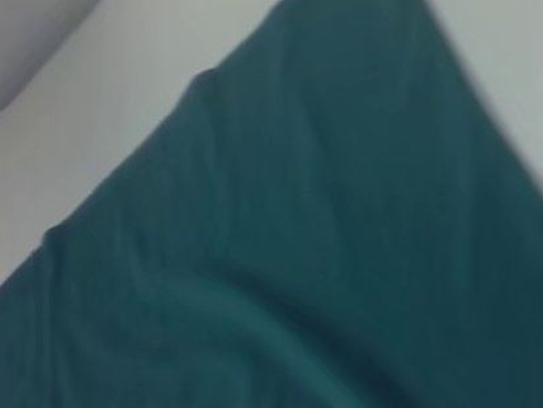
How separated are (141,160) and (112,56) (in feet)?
0.564

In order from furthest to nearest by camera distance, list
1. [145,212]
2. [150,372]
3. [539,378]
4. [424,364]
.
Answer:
[145,212]
[150,372]
[424,364]
[539,378]

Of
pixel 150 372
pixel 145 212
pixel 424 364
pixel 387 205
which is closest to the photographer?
pixel 424 364

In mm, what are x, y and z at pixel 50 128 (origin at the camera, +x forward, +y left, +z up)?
(758, 208, 70)

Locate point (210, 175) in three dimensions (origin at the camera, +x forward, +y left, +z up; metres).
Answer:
(0.511, 0.039, 0.018)

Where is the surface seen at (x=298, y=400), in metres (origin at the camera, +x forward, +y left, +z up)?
(0.363, -0.012, -0.091)

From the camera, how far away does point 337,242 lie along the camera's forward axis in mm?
396

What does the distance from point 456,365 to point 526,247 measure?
55 millimetres

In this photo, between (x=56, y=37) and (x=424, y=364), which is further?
(x=56, y=37)

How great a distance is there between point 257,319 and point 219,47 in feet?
0.814

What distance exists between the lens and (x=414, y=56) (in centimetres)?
41.8

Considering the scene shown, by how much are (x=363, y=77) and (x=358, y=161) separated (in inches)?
2.19

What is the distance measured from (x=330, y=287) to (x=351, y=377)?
53mm

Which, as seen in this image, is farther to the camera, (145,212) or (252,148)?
(145,212)

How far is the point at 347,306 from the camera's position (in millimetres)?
368

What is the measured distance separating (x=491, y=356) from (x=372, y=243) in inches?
3.66

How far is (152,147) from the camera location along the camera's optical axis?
0.589 meters

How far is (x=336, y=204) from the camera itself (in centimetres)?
40.9

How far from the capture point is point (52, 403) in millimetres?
516

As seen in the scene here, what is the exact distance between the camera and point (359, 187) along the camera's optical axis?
1.322ft

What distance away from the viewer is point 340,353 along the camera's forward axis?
14.02 inches

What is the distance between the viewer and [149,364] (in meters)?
0.461

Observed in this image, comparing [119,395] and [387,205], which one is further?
[119,395]
